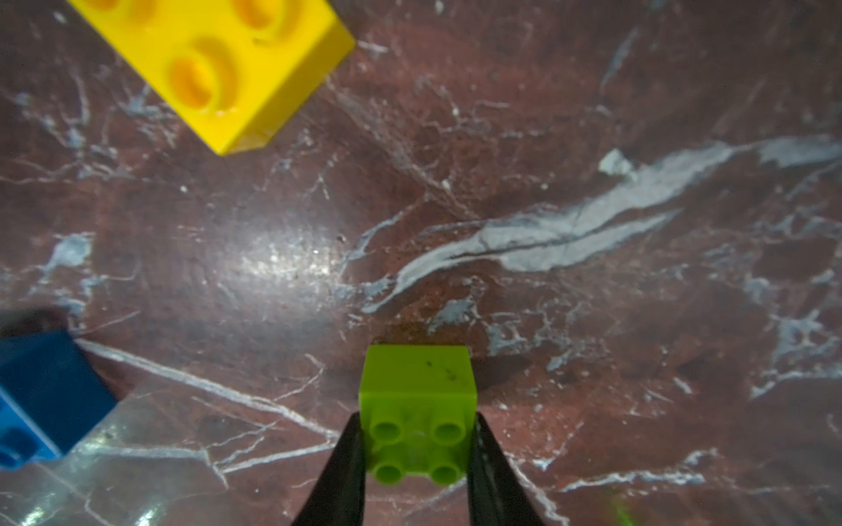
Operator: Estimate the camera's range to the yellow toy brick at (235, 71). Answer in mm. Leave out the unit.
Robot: 52
